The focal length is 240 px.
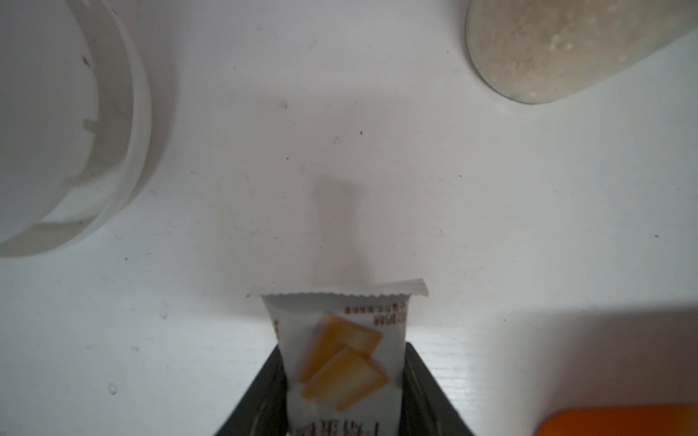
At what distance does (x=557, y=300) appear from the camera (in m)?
0.112

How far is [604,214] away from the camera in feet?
0.361

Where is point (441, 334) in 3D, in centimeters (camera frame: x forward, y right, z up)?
(11.5, 4.5, -5.4)

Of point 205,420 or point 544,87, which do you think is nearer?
point 544,87

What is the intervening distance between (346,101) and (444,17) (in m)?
0.055

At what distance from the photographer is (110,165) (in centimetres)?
10.1

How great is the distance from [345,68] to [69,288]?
16.5cm

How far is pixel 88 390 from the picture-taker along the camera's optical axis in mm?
121

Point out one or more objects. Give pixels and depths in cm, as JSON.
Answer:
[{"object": "white cookie packet", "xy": [339, 359], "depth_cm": 6.7}]

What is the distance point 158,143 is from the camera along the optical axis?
0.115 meters

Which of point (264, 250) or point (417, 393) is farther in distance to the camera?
point (264, 250)

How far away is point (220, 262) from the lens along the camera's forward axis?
11.7 centimetres

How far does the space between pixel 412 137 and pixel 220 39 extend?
0.098m

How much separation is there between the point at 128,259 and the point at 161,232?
21 millimetres

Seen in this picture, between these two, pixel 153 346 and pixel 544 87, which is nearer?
pixel 544 87

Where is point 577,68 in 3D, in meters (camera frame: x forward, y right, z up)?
(0.083, 0.079, 0.046)

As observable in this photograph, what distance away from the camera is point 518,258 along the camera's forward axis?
0.112 metres

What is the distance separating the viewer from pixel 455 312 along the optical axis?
0.376 feet
